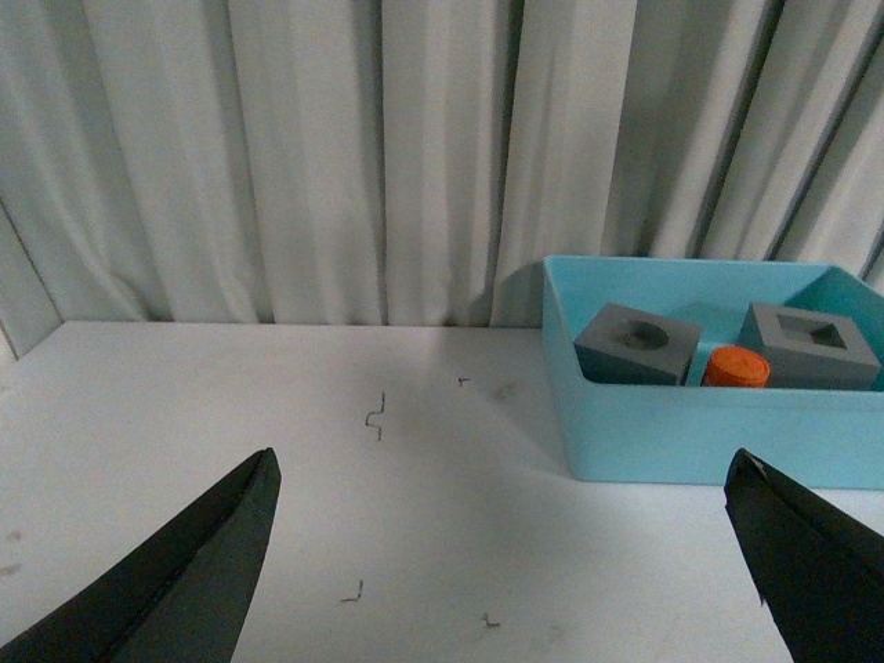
> Please report the left/right offset of the square-recess cube seen at (627, 346) from the gripper. In cm, please. No need to be exact. Format: JSON Positive means left.
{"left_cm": -16}
> Find the depth of the square-recess cube seen at (627, 346). In cm, please. No need to be exact. Format: JSON
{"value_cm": 49}
